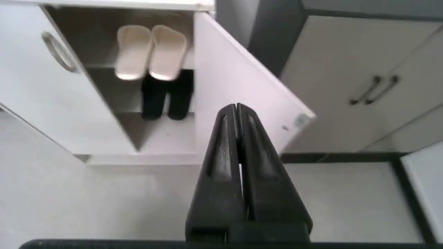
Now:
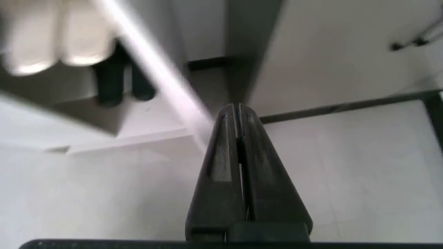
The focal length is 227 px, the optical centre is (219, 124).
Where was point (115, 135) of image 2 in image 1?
[137, 150]
